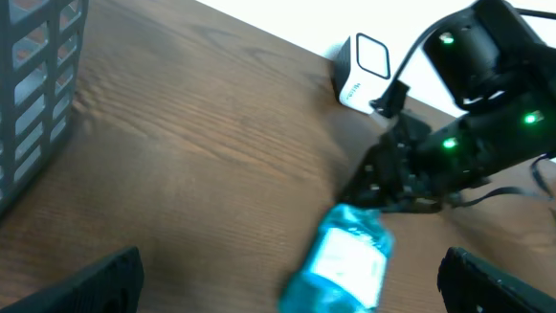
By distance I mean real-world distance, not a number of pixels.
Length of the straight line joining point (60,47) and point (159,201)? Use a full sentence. The vector from point (60,47) to point (159,201) has a length of 0.136 metres.
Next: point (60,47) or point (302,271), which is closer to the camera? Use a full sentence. Looking at point (60,47) and point (302,271), what sits nearer the lens is point (60,47).
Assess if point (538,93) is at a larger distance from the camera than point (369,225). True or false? False.
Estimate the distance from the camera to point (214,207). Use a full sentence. Point (214,207) has a depth from the camera of 0.289 metres.
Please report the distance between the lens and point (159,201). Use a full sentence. The z-distance from the camera to point (159,201) is 0.270 metres.
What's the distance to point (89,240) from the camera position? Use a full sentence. The estimated depth of point (89,240) from the camera is 0.228 metres.
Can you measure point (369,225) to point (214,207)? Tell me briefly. Straight-line distance, point (369,225) to point (214,207): 0.154 metres.
